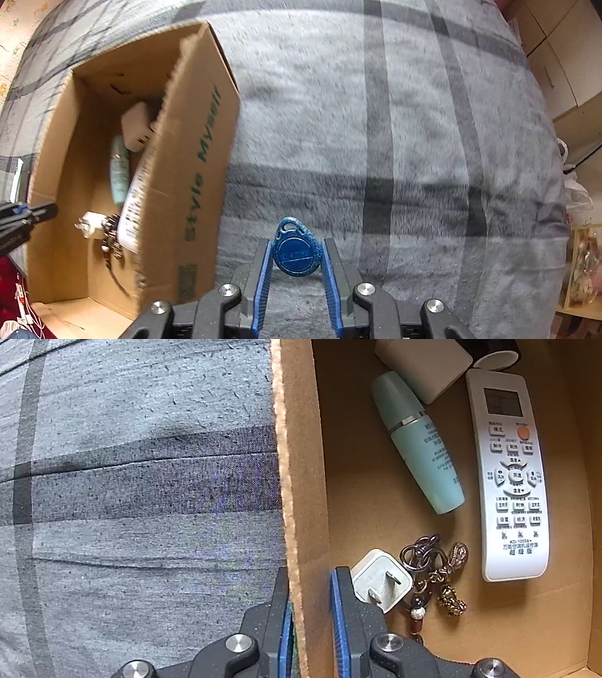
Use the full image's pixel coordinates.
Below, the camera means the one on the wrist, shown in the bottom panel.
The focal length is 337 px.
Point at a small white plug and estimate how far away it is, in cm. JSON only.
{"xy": [382, 581], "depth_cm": 16.7}
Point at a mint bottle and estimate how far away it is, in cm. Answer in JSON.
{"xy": [418, 442], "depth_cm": 17.8}
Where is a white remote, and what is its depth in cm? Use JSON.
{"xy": [511, 474], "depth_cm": 17.6}
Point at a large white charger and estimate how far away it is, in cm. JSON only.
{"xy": [423, 354], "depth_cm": 18.2}
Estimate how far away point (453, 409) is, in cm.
20.0
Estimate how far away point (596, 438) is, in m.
0.175
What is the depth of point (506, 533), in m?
0.170
